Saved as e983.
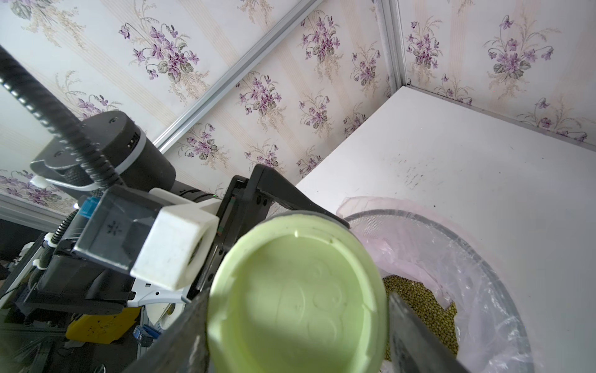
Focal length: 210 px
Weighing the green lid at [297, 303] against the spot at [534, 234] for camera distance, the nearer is the green lid at [297, 303].
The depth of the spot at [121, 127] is 0.15 m.
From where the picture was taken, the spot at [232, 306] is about 0.09 m away.
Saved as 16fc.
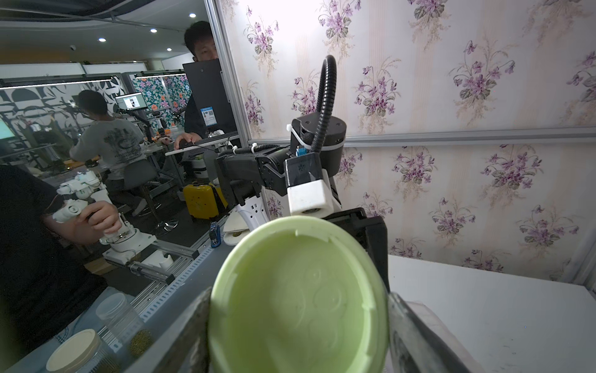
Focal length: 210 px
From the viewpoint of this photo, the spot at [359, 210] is 0.23 m away.
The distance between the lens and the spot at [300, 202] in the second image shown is 0.16 m.
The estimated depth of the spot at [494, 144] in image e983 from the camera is 0.51 m.
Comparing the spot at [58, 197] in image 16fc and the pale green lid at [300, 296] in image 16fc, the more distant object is the spot at [58, 197] in image 16fc.
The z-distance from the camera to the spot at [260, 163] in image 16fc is 0.38 m.
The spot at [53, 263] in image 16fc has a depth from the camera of 0.70 m.
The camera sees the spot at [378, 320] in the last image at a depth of 0.08 m.
